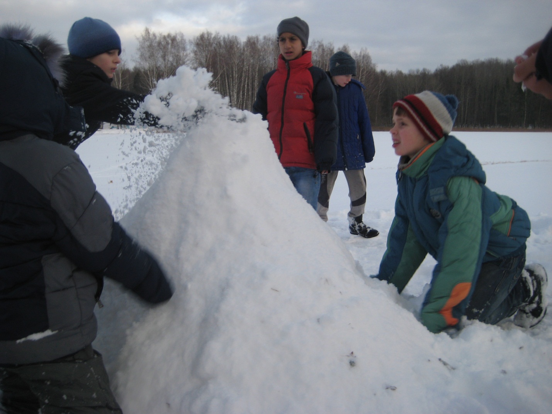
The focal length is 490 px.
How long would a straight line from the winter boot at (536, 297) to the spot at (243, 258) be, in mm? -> Best guess: 1040 mm.
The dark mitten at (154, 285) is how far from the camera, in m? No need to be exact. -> Maybe 1.18 m.
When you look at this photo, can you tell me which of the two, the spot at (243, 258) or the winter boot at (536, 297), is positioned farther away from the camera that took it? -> The winter boot at (536, 297) is farther.
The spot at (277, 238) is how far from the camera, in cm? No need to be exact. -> It's 128 cm away.
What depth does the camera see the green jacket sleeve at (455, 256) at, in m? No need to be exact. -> 1.40 m or so.
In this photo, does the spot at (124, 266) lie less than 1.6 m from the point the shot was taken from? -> Yes.
